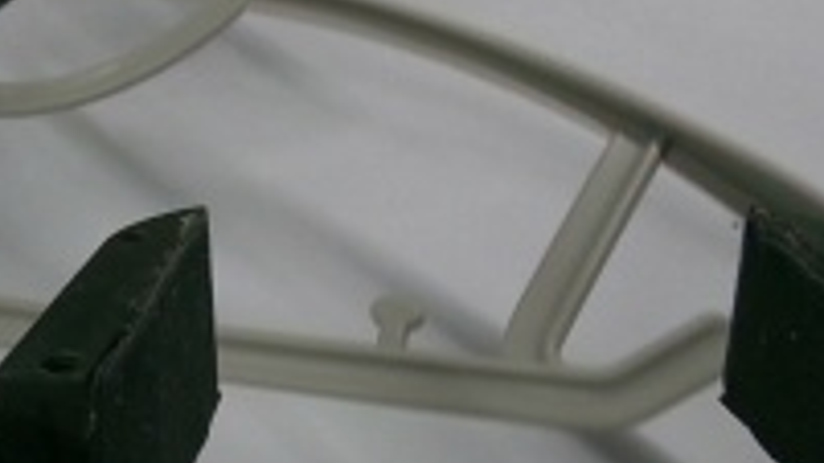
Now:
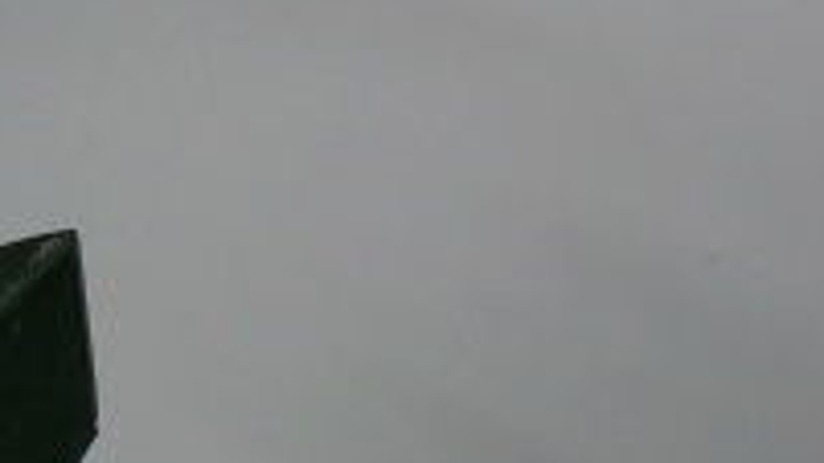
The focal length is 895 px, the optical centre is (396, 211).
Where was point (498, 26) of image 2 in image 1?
out of view
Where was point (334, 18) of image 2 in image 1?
out of view
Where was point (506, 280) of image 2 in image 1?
[677, 260]
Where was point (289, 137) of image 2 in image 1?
[457, 78]
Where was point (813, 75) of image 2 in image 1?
out of view
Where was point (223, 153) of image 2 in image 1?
[388, 87]
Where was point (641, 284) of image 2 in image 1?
out of view
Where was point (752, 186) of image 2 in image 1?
out of view
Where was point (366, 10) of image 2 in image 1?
out of view
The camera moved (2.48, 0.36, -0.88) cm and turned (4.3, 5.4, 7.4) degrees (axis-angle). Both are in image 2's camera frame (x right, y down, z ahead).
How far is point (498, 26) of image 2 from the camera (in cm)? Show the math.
Same point in image 1: out of view, so can't triangulate
Depth by eye ≈ 34.3 cm
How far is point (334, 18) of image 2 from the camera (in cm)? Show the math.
Same point in image 1: out of view, so can't triangulate
Depth by eye ≈ 35.3 cm
